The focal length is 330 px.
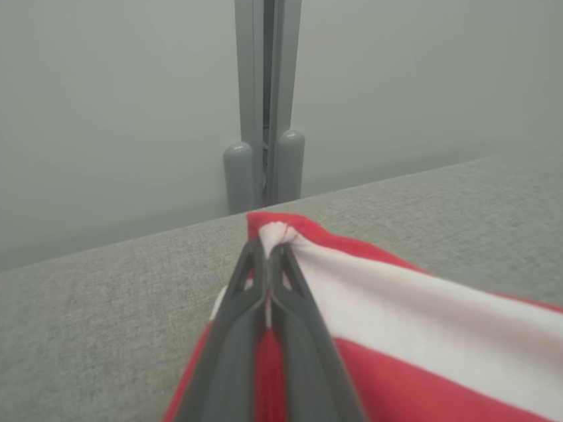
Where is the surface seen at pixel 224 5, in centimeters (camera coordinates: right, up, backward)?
(-5.2, 18.6, -28.7)

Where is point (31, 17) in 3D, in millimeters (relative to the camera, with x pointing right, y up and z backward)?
(-196, 152, -238)

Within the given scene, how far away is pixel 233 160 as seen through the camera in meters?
0.403

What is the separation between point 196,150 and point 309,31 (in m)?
0.178

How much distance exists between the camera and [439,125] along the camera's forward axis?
1.648ft

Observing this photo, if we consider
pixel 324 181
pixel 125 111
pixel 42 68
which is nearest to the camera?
pixel 42 68

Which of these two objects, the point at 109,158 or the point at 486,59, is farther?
the point at 486,59

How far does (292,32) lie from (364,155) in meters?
0.222

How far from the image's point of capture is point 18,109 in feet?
0.912

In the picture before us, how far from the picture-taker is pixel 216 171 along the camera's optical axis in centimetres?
41.1

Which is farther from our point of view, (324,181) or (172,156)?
(324,181)

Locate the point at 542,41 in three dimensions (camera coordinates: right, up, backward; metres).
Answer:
(0.365, 0.238, -0.448)

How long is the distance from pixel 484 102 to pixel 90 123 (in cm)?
53.9

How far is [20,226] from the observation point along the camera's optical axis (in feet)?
1.174

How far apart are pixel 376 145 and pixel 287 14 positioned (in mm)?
238

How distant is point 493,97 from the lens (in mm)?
496

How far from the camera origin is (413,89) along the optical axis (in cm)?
43.5

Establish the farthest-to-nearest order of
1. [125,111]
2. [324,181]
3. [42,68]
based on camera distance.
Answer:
[324,181], [125,111], [42,68]

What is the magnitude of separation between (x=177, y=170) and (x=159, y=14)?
0.169m

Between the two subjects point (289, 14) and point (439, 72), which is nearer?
point (289, 14)

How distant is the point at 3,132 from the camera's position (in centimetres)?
28.6

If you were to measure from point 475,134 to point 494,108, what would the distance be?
4.8cm

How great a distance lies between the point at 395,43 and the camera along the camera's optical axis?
378 millimetres
